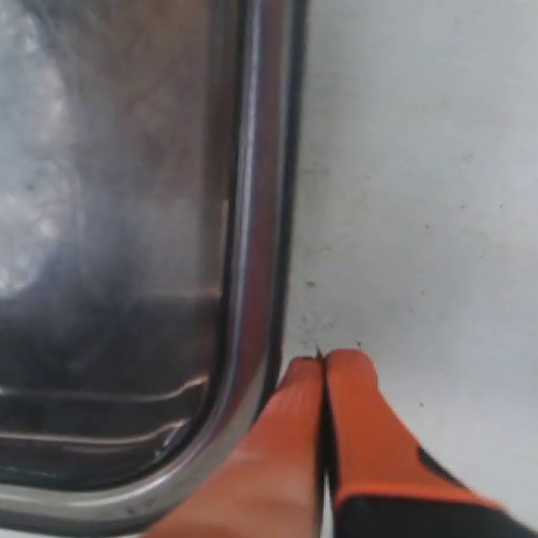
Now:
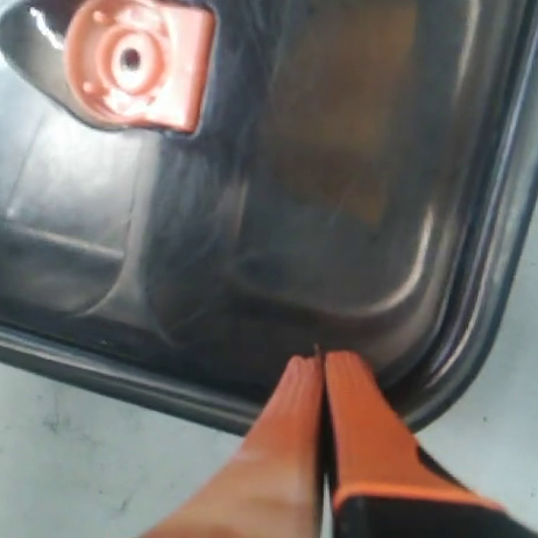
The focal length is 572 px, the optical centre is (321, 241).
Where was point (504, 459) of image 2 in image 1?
[407, 375]
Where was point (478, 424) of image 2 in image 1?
[373, 348]
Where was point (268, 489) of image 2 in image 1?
on the gripper
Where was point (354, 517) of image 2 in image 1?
on the gripper
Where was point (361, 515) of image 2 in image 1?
on the gripper
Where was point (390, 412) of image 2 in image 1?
on the gripper
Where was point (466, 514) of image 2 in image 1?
on the gripper
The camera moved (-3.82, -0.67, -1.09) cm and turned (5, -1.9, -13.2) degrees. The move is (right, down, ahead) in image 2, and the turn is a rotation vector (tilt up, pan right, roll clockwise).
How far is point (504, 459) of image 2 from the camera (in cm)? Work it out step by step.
Same point in image 1: (407, 375)
Lens distortion: small
With the camera's turn undone = (407, 375) rotated by (-5, 1.9, 13.2) degrees = (389, 448)
Disparity in x = 389 - 504 = -115 px
Pixels from centre = 389 - 321 = 68 px
Depth = (focal length * move right - pixels from centre * move ahead) / disparity = (572 * (-3.82) - 68 * (-1.09)) / (-115) = (-2185.04 - (-74.12)) / (-115) = -2110.92 / (-115) = 18.4 cm
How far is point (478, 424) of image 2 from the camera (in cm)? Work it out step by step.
Same point in image 1: (373, 348)
Lens distortion: small
With the camera's turn undone = (373, 348) rotated by (-5, 1.9, 13.2) degrees = (361, 412)
Disparity in x = 361 - 478 = -117 px
Pixels from centre = 361 - 321 = 40 px
Depth = (focal length * move right - pixels from centre * move ahead) / disparity = (572 * (-3.82) - 40 * (-1.09)) / (-117) = (-2185.04 - (-43.6)) / (-117) = -2141.44 / (-117) = 18.3 cm
